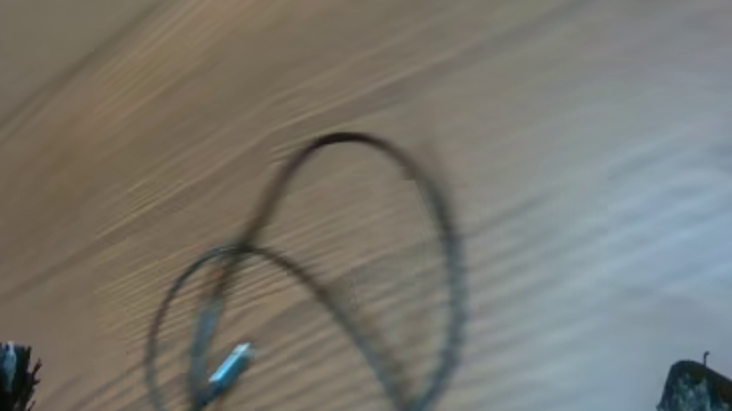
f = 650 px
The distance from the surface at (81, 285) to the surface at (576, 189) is 37.2 centimetres.
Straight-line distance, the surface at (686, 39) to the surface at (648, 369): 14.9 centimetres.
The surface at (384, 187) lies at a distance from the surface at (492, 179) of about 6.4 centimetres.
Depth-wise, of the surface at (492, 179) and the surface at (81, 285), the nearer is the surface at (492, 179).
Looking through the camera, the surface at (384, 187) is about 36.8 centimetres away.
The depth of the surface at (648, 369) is 28.7 centimetres.
